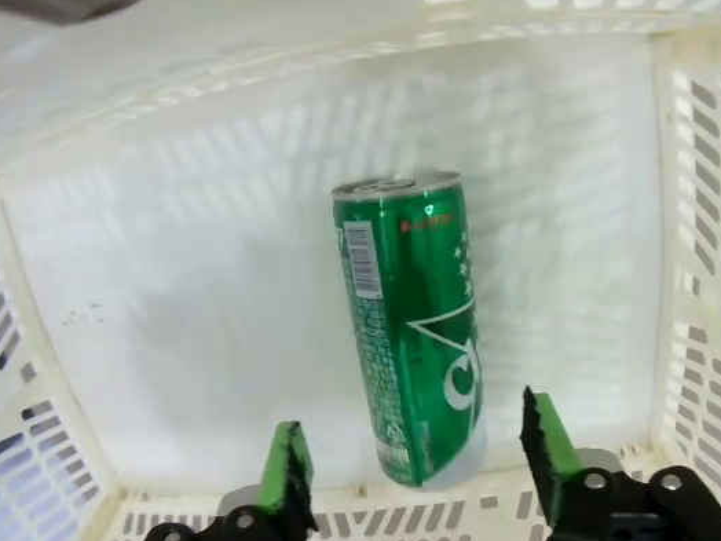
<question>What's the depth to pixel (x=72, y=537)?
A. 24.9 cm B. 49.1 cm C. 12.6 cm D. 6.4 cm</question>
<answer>A.</answer>
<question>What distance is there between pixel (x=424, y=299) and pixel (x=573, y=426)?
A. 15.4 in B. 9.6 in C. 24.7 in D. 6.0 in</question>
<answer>D.</answer>
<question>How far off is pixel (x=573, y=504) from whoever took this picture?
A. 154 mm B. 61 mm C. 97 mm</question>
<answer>C.</answer>
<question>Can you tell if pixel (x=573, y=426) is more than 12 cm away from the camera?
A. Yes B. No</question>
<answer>A.</answer>
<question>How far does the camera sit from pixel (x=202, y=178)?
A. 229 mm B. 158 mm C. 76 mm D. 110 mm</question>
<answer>A.</answer>
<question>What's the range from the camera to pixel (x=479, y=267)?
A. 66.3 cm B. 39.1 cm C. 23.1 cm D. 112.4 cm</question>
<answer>C.</answer>
